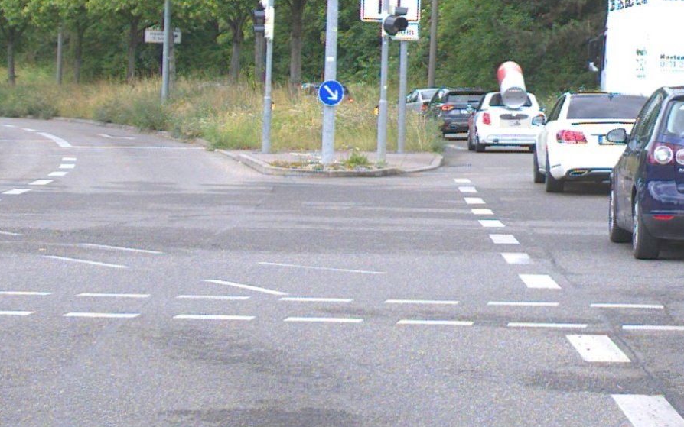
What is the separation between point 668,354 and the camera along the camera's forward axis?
14.5 m

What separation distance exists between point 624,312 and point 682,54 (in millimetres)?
27170

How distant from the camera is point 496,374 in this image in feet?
43.8

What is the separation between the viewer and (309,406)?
1193 centimetres

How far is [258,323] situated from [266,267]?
208 inches

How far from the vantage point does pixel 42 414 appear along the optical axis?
11.7 metres

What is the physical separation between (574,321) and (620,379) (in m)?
3.37

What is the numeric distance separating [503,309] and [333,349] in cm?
302

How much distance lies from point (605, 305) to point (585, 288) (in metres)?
1.47

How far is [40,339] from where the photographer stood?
1512 centimetres

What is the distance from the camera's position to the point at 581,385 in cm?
1300

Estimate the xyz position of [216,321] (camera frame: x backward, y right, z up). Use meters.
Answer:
(-16.18, -0.77, -0.66)

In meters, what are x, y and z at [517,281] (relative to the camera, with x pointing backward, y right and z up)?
(-20.21, 1.35, -0.52)

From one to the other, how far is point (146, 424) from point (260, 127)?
4345cm

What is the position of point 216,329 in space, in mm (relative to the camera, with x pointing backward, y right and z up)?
(-15632, -747, -686)

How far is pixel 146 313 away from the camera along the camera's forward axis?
16.7 metres

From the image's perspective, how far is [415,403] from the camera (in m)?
12.2

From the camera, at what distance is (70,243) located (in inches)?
971
